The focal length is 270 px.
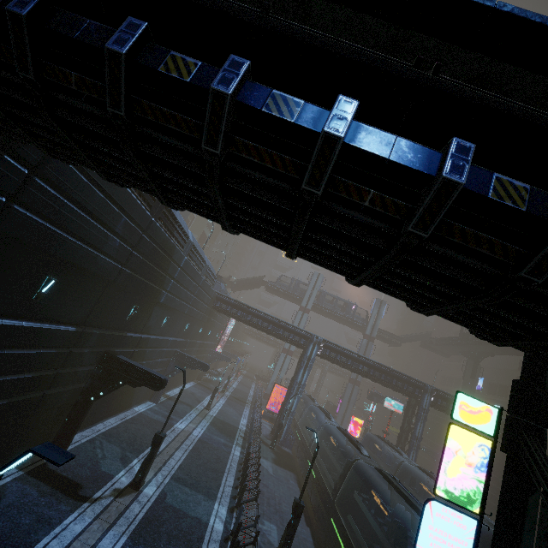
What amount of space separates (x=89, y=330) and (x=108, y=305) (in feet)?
4.68

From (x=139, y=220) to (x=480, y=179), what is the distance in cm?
1298

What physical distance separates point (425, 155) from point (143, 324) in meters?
18.7

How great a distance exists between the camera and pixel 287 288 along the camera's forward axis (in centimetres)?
5838

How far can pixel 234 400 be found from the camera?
4000cm

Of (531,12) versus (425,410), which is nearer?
(531,12)

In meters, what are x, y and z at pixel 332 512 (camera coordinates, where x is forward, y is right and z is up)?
(15.59, 3.34, -13.56)

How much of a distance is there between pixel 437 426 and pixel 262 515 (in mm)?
42510

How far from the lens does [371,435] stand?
30.5m

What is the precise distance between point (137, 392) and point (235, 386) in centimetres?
3167

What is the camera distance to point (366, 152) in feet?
10.1

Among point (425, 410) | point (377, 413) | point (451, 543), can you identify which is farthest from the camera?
point (377, 413)

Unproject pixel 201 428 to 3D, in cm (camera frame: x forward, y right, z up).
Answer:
(2406, -635, -1357)

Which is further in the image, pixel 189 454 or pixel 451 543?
pixel 189 454

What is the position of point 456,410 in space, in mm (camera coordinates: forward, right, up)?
(4938, 3294, -2461)

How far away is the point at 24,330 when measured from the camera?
30.2ft

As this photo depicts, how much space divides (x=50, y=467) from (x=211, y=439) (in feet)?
41.5

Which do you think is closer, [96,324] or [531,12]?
[531,12]

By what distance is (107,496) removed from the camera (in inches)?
469

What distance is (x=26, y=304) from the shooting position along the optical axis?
9.15m

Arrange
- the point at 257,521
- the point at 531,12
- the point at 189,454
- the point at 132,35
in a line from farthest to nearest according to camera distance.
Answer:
the point at 189,454 → the point at 257,521 → the point at 132,35 → the point at 531,12

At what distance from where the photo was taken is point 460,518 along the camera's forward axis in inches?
177

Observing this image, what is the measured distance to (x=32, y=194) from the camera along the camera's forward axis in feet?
25.1
